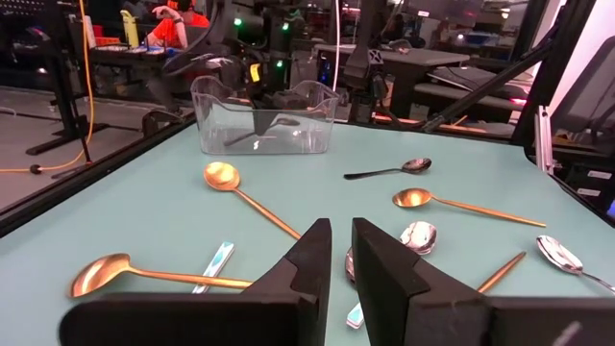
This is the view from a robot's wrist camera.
**Question:** Figure out the distance from the fingertips to the gold spoon at <413, 197>.
**Answer:** 36.9 cm.

**Question:** How far away from the viewer does the copper spoon at <111, 264> sit?
**Answer:** 27.8 cm.

**Question:** Which direction and how far sideways to align the fingertips with the copper spoon at <111, 264>?
**Answer:** 19.0 cm left.

**Question:** Forward gap along the approach axis between gripper tips and the silver spoon at <555, 253>?
**Answer:** 21.7 cm.

**Question:** Tell me the sideways offset of the silver spoon at <555, 253> relative to the end effector.
**Answer:** 28.1 cm right.

